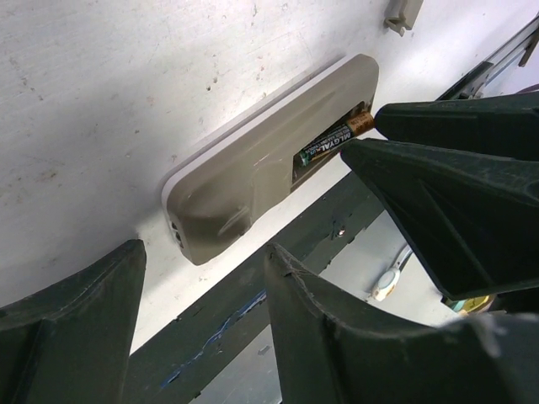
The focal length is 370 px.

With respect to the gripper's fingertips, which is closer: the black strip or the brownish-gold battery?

The brownish-gold battery

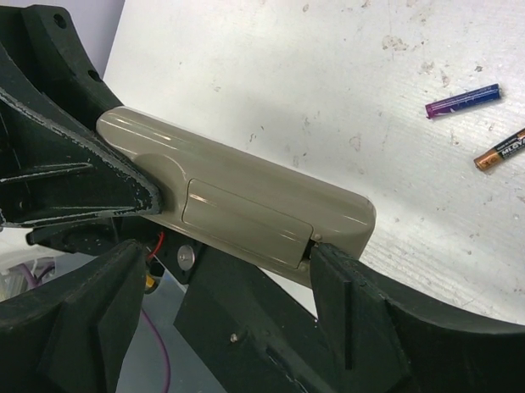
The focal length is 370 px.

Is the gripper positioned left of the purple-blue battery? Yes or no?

Yes

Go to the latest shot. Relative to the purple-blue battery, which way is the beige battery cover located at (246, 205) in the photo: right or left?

Left

